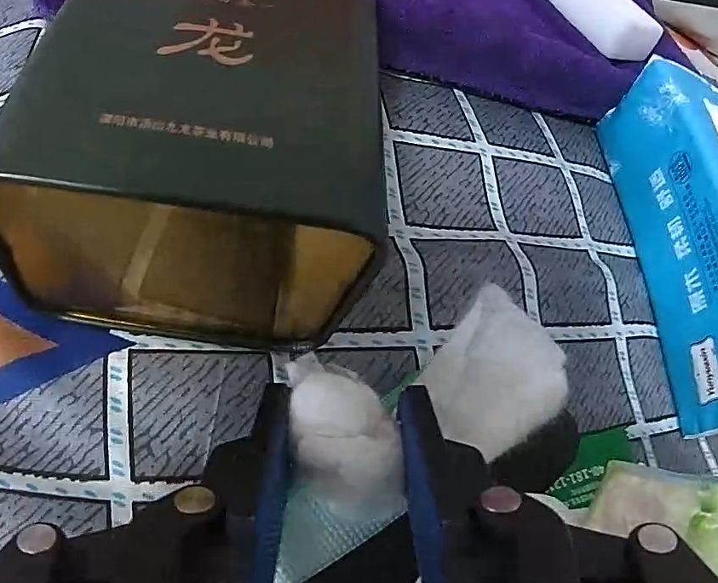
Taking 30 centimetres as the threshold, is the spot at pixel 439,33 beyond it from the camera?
No.
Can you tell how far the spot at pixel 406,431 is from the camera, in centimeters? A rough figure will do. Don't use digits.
Eleven centimetres.
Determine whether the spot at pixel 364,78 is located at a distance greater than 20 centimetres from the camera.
No.
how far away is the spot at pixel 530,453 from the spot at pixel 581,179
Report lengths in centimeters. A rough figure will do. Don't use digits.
Thirteen centimetres.
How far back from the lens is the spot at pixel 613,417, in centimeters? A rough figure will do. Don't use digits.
Seventeen centimetres.
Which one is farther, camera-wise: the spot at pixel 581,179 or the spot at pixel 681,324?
The spot at pixel 581,179.
